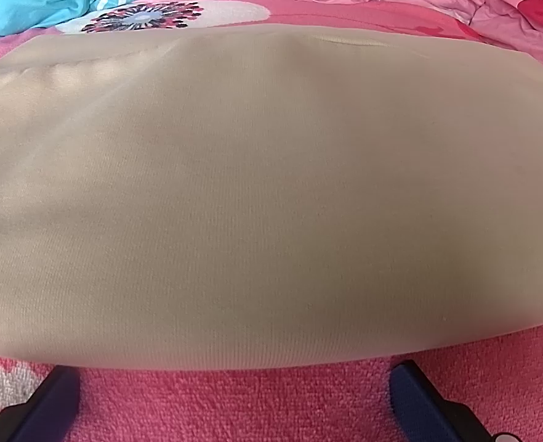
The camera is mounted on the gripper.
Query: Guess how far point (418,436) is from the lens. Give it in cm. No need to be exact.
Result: around 9 centimeters
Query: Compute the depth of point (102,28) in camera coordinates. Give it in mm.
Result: around 353 millimeters
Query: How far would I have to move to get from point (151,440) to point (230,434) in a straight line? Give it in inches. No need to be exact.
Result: around 1 inch
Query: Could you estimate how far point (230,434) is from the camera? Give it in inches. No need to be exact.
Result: around 4 inches
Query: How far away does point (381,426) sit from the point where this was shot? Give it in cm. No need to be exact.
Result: around 10 centimeters
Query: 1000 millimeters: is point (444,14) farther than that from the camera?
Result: no
